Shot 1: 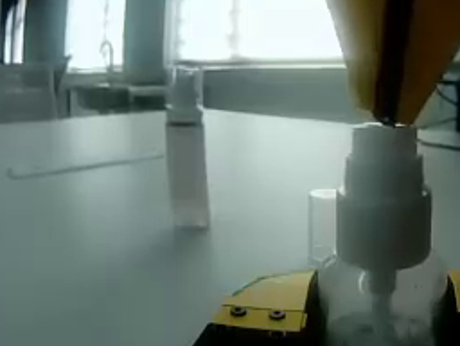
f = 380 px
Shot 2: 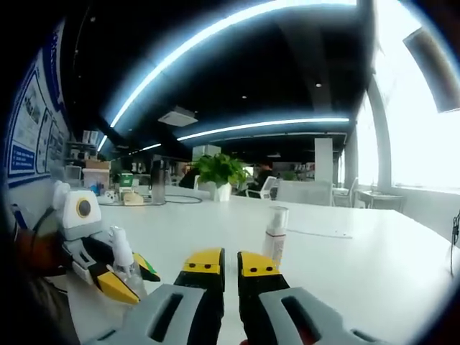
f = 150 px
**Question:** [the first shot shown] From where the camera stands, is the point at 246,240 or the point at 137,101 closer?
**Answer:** point at 246,240

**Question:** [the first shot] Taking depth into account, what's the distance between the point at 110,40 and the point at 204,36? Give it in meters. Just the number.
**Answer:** 1.37

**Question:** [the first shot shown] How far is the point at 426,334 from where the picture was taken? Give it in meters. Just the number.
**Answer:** 0.08

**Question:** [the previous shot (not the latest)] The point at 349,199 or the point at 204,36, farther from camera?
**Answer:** point at 204,36

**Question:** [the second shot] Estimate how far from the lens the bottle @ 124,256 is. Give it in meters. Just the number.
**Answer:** 0.11

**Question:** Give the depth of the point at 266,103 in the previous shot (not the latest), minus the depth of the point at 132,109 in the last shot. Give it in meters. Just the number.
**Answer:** -1.40

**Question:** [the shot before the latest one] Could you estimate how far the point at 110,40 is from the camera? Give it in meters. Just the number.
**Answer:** 3.06

